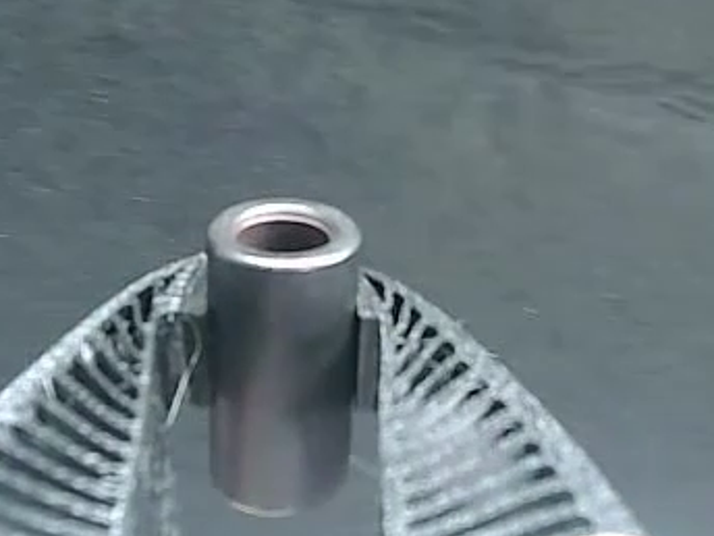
Could a parallel gripper set to 4 cm close around the held sleeve? Reply YES or NO.

YES

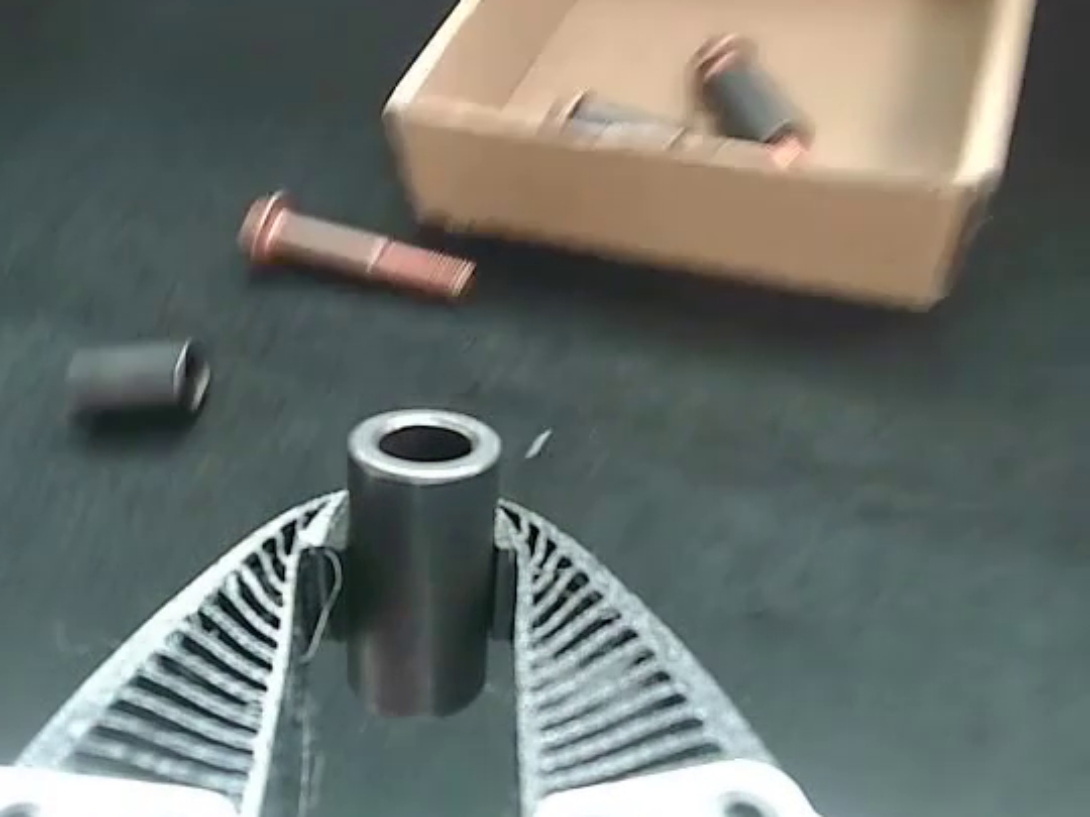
Could a parallel gripper set to 0.94 cm close around the sleeve? Reply YES or NO.

NO

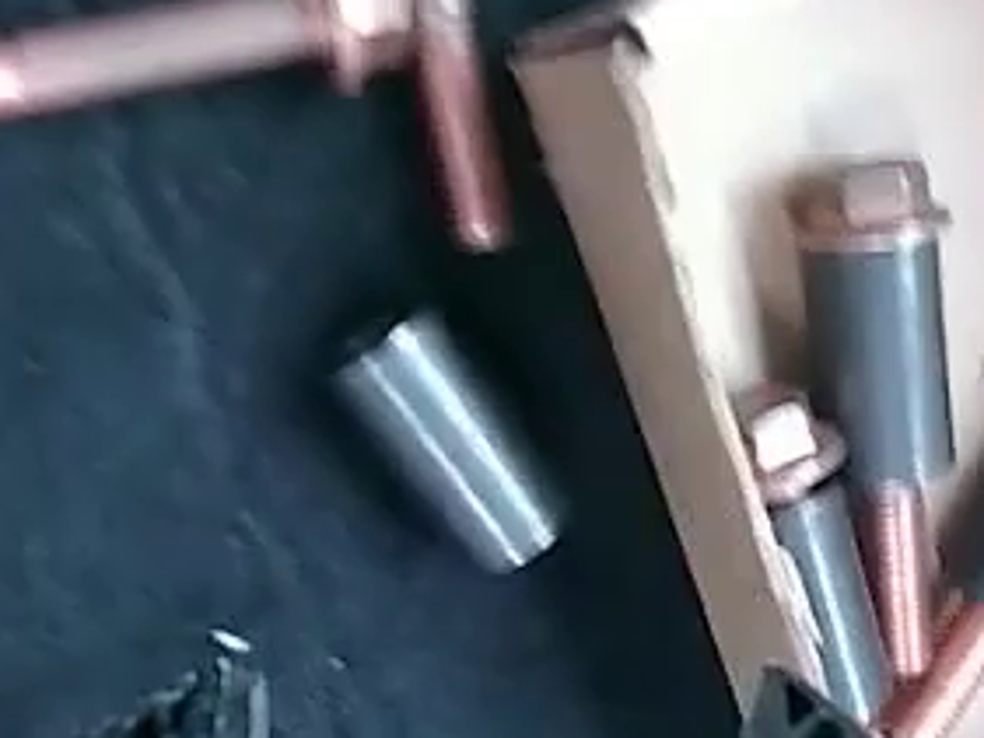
Could a parallel gripper set to 4 cm close around the short dark sleeve? Reply YES or NO.

YES

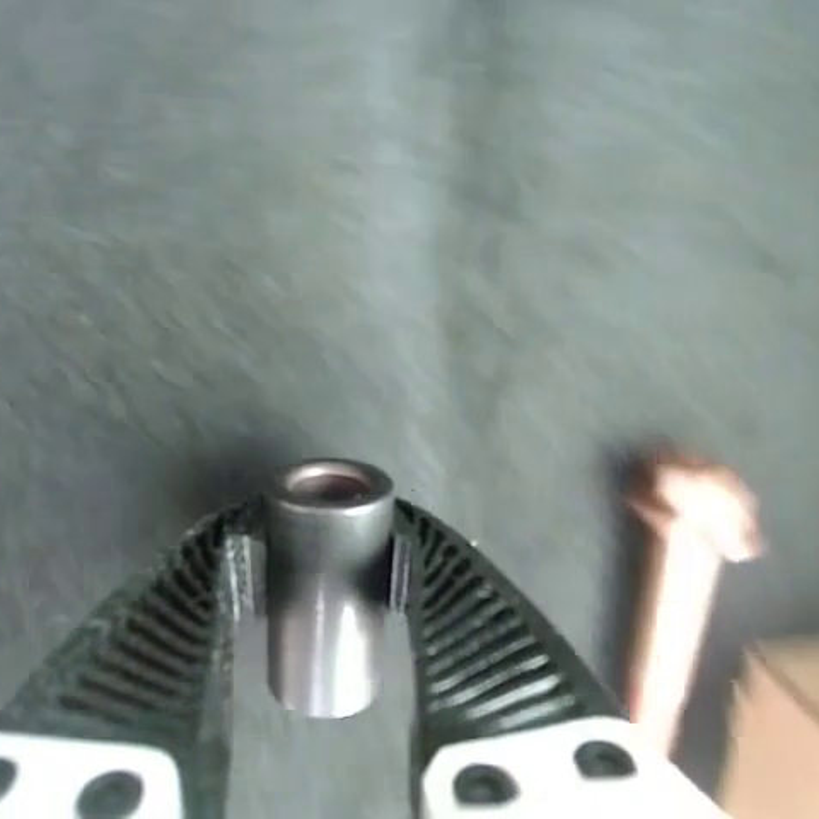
Could a parallel gripper set to 0.9 cm close around the dark metal sleeve? Reply YES or NO.

NO

